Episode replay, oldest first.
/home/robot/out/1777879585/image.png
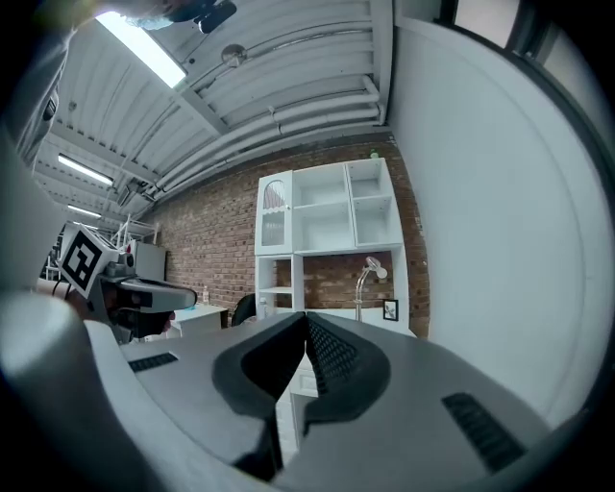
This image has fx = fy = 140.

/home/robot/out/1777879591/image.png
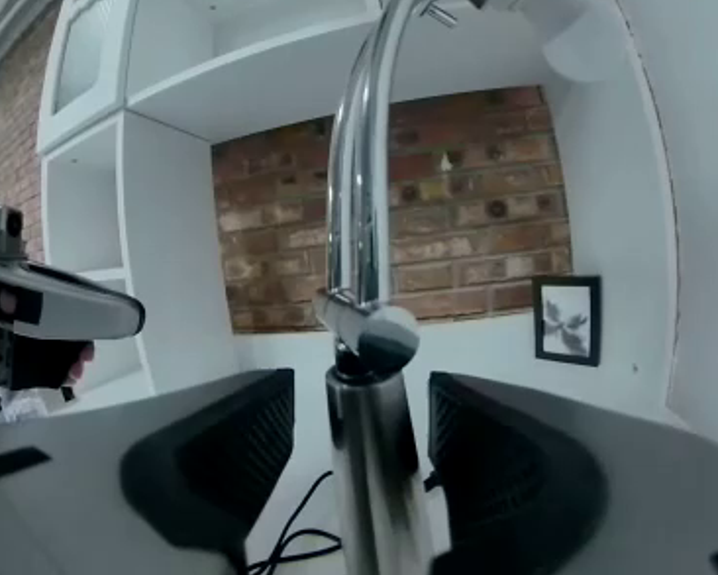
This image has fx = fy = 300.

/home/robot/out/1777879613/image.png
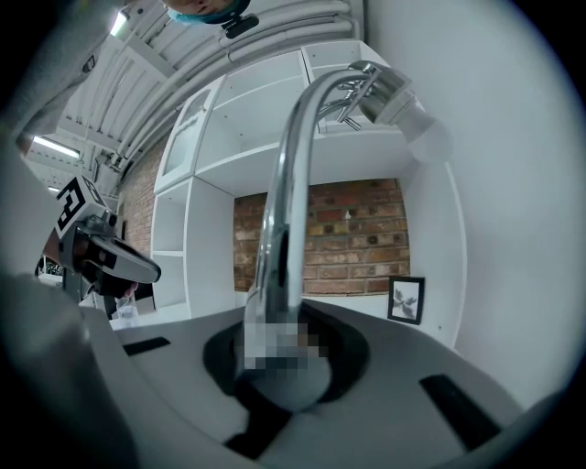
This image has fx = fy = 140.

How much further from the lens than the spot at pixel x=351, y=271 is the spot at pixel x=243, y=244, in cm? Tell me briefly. About 14 cm.
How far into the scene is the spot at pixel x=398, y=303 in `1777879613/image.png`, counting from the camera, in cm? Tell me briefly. 36 cm or so.
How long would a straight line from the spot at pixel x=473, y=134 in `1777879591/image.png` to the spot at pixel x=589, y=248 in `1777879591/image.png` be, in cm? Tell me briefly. It's about 31 cm.
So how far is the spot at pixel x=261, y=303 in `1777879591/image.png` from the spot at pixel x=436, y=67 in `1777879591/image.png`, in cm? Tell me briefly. 59 cm or so.
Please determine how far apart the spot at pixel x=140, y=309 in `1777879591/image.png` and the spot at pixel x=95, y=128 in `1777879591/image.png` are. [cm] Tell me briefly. I'd say 43 cm.
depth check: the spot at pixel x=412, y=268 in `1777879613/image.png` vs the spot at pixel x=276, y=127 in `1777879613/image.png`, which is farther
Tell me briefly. Probably the spot at pixel x=276, y=127 in `1777879613/image.png`.
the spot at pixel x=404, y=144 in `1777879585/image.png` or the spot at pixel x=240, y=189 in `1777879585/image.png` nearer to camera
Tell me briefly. the spot at pixel x=404, y=144 in `1777879585/image.png`
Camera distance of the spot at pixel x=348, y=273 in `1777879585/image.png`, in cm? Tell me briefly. 113 cm, roughly.
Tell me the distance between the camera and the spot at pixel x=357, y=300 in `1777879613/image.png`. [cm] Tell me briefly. 43 cm.
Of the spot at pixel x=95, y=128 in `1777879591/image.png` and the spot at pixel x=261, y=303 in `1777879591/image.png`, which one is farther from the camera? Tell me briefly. The spot at pixel x=261, y=303 in `1777879591/image.png`, I'd say.
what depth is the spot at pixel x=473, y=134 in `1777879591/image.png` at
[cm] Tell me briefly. Maybe 52 cm.
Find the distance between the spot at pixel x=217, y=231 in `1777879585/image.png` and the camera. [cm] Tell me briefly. Roughly 157 cm from the viewpoint.
